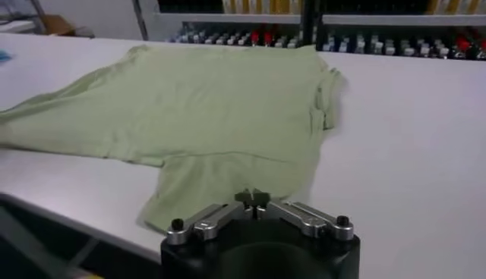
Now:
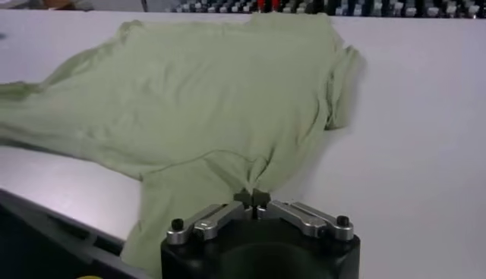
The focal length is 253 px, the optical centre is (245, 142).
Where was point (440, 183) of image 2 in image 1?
[414, 195]
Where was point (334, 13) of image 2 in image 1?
[321, 48]
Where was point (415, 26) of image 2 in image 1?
[391, 62]
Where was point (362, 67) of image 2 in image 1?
[346, 95]
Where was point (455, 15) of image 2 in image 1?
[428, 55]
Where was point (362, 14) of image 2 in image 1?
[347, 50]
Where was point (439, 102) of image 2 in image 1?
[413, 127]
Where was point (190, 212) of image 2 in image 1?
[187, 220]
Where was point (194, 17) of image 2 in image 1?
[193, 47]
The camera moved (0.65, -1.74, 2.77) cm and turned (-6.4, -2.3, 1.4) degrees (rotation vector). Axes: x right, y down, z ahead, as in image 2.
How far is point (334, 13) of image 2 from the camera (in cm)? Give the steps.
In image 1: (321, 48)
Lens distortion: small
Corrected for the turn = (321, 48) rotated by (6.4, 2.3, -1.4) degrees = (334, 11)
Shift in y = 11 - 13 = -2 px, too small to triangulate
Depth: about 123.3 cm
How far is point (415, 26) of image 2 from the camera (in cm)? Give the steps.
In image 1: (391, 62)
Lens distortion: small
Corrected for the turn = (391, 62) rotated by (6.4, 2.3, -1.4) degrees = (409, 23)
Shift in x = 409 - 415 = -6 px, too small to triangulate
Depth: about 49.4 cm
